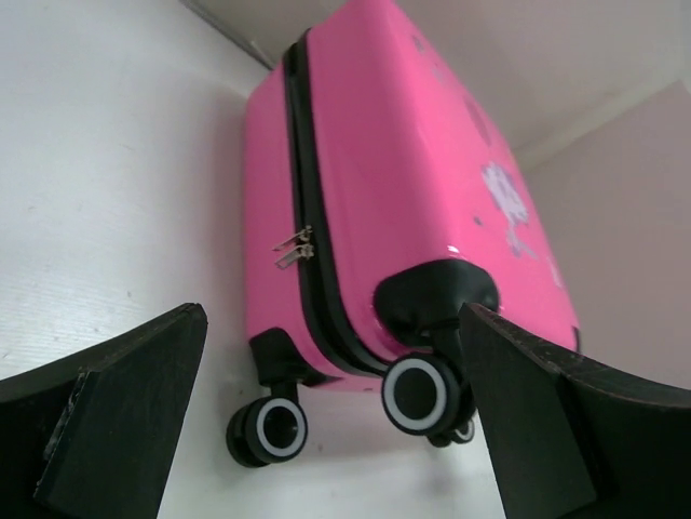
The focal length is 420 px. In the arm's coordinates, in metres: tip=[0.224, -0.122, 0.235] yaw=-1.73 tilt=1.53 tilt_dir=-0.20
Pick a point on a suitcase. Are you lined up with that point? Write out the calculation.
Suitcase: pixel (362, 227)
Spot straight below the gripper: (81, 430)
Error right in the picture ≈ 0.105 m
Error up in the picture ≈ 0.148 m
Picture right, in the arm's axes = (cos(yaw), sin(yaw)) = (cos(-1.73), sin(-1.73)) = (-0.159, -0.987)
Picture up, in the arm's axes = (-sin(yaw), cos(yaw)) = (0.987, -0.159)
Move = error right * picture right + error up * picture up = 0.105 * (-0.159, -0.987) + 0.148 * (0.987, -0.159) = (0.129, -0.127) m
Goal = tip + move = (0.224, -0.122) + (0.129, -0.127) = (0.353, -0.249) m
Length of the move = sqrt(0.129^2 + (-0.127)^2) = 0.181 m
Lined up (within 0.02 m)? 0.181 >= 0.02, so no
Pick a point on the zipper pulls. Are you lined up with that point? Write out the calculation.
Zipper pulls: pixel (303, 250)
Spot straight below the gripper: (81, 430)
Error right in the picture ≈ 0.096 m
Error up in the picture ≈ 0.152 m
Picture right, in the arm's axes = (cos(yaw), sin(yaw)) = (cos(-1.73), sin(-1.73)) = (-0.159, -0.987)
Picture up, in the arm's axes = (-sin(yaw), cos(yaw)) = (0.987, -0.159)
Move = error right * picture right + error up * picture up = 0.096 * (-0.159, -0.987) + 0.152 * (0.987, -0.159) = (0.135, -0.119) m
Goal = tip + move = (0.224, -0.122) + (0.135, -0.119) = (0.359, -0.241) m
Length of the move = sqrt(0.135^2 + (-0.119)^2) = 0.180 m
Lined up (within 0.02 m)? 0.180 >= 0.02, so no
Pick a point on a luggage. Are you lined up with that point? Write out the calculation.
Luggage: pixel (400, 173)
Spot straight below the gripper: (81, 430)
Error right in the picture ≈ 0.101 m
Error up in the picture ≈ 0.176 m
Picture right, in the arm's axes = (cos(yaw), sin(yaw)) = (cos(-1.73), sin(-1.73)) = (-0.159, -0.987)
Picture up, in the arm's axes = (-sin(yaw), cos(yaw)) = (0.987, -0.159)
Move = error right * picture right + error up * picture up = 0.101 * (-0.159, -0.987) + 0.176 * (0.987, -0.159) = (0.158, -0.128) m
Goal = tip + move = (0.224, -0.122) + (0.158, -0.128) = (0.382, -0.250) m
Length of the move = sqrt(0.158^2 + (-0.128)^2) = 0.203 m
Lined up (within 0.02 m)? 0.203 >= 0.02, so no
